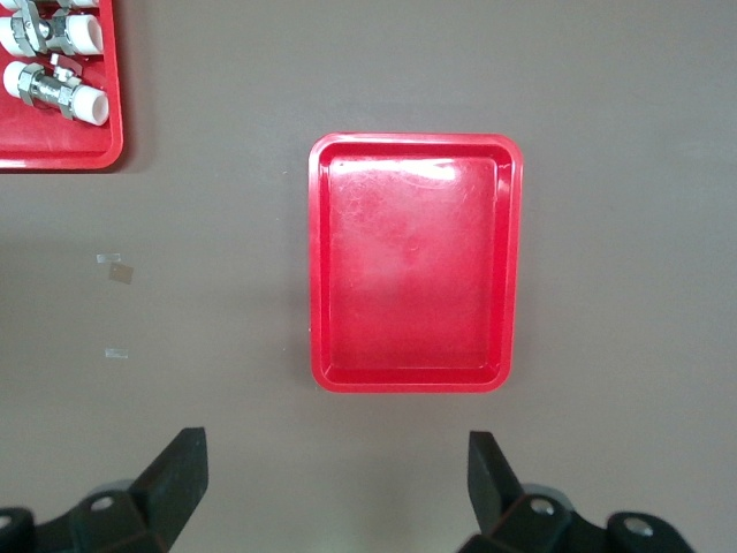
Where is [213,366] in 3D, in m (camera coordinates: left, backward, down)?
(0.218, -0.615, 0.123)

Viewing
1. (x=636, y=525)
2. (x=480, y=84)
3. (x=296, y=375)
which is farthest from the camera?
(x=296, y=375)

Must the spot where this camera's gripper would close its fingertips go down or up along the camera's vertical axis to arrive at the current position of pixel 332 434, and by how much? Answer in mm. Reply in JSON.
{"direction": "down", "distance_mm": 163}

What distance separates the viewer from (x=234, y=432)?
631 millimetres

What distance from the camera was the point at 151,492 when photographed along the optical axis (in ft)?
0.372

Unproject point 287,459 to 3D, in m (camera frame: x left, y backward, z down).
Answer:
(0.121, -0.638, 0.260)

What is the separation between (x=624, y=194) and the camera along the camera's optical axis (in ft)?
1.920

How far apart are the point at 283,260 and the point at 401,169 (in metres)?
0.195

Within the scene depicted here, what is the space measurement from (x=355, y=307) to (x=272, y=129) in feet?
0.832

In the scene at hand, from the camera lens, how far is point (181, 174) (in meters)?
0.574

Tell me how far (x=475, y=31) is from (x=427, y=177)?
0.617ft

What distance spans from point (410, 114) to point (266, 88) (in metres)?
0.185

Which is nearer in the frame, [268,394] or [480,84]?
[480,84]

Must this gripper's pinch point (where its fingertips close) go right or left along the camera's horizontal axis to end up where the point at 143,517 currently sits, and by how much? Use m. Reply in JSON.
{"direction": "left", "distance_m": 0.046}

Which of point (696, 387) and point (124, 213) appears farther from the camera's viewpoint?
point (696, 387)

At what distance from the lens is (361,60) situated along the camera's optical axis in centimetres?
55.5

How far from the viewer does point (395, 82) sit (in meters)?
0.560

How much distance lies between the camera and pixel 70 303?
59.8 cm

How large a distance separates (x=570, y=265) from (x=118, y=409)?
25.90 inches

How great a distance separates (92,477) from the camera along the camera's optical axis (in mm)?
638

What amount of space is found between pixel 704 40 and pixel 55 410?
0.993 metres

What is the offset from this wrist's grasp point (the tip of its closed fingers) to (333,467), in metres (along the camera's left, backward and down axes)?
(0.044, -0.477, 0.212)

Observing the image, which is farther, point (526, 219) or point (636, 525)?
point (526, 219)

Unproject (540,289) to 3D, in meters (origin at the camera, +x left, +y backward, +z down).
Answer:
(-0.230, -0.603, 0.016)

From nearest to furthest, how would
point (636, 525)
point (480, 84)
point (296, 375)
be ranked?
point (636, 525)
point (480, 84)
point (296, 375)

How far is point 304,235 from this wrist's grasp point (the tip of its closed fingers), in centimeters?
44.8

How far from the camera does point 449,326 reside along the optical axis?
1.998 feet
